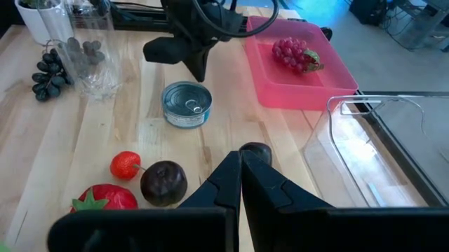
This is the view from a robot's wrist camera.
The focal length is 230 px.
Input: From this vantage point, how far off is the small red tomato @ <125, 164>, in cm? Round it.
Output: Its depth is about 30 cm.
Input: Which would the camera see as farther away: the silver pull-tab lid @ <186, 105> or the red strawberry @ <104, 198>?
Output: The silver pull-tab lid is further away.
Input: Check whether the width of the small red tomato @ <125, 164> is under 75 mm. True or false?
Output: true
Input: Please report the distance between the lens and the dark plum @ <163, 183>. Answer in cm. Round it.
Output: Close to 27 cm.
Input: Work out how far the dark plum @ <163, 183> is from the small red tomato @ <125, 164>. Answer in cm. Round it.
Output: I'd say 7 cm.
